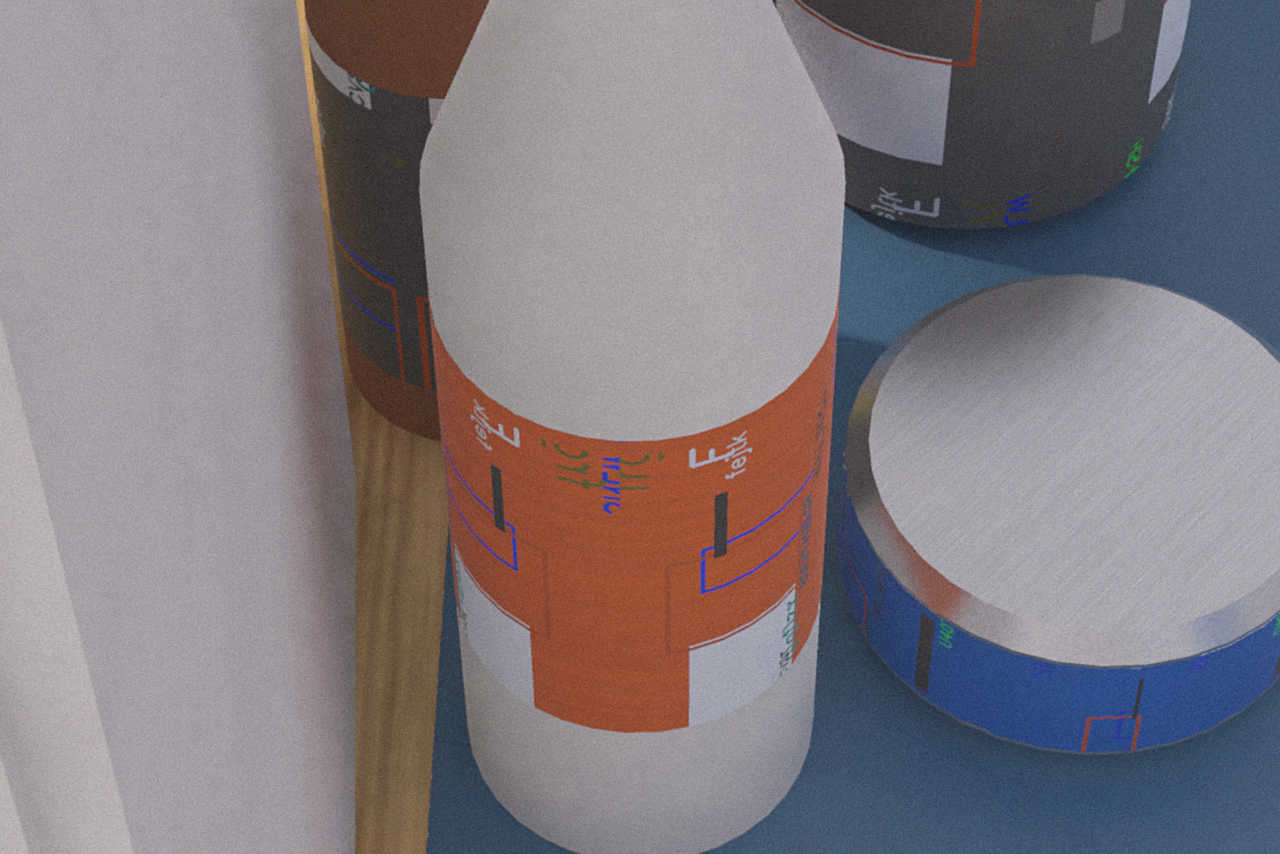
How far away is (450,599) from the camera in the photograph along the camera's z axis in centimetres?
58.8

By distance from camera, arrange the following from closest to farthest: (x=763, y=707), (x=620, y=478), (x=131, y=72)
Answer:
(x=131, y=72)
(x=620, y=478)
(x=763, y=707)

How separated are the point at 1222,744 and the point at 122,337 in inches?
12.76

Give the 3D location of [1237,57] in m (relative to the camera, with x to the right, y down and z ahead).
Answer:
(0.121, -0.075, 0.670)

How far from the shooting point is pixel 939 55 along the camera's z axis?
59.8cm

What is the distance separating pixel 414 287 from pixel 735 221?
0.14 meters

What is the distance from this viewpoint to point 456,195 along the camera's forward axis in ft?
1.48

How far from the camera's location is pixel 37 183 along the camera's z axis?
0.24 meters

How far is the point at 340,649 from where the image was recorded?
54.2 centimetres

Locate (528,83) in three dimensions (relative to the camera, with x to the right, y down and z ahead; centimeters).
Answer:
(-1.5, -4.5, 43.1)

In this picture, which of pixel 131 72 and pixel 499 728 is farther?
pixel 499 728

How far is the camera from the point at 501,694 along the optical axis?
20.94 inches

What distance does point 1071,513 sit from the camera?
1.821ft

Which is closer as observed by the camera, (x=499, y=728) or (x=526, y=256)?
(x=526, y=256)

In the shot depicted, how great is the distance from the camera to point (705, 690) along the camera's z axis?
0.52 m

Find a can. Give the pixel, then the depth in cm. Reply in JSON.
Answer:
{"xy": [1070, 513], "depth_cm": 55.5}

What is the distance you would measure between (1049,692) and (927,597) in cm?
2.6

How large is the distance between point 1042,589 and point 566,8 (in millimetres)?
167
